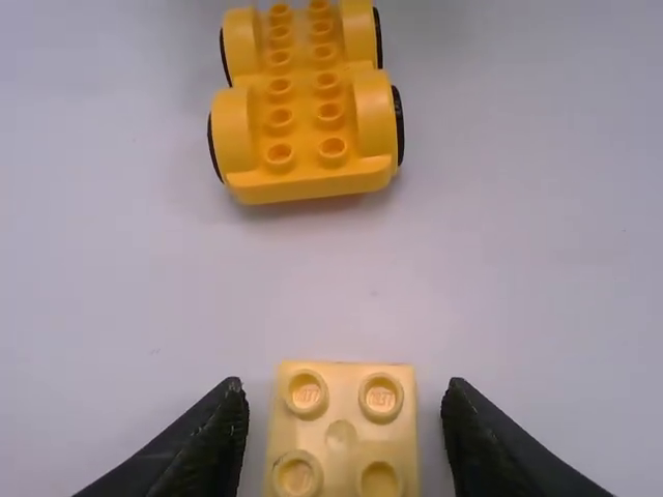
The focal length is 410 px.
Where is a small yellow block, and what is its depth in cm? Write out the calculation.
Pixel: (343, 439)
Endpoints: (268, 428), (416, 428)
Size in pixels = 416 − 268 = 148 px
Actual size ≈ 3.2 cm
Depth = focal length × actual size ÷ size in pixels = 410 × 3.2 ÷ 148 = 8.9 cm
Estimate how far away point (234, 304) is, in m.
0.12
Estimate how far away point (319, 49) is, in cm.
14.8
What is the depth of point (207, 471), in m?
0.07
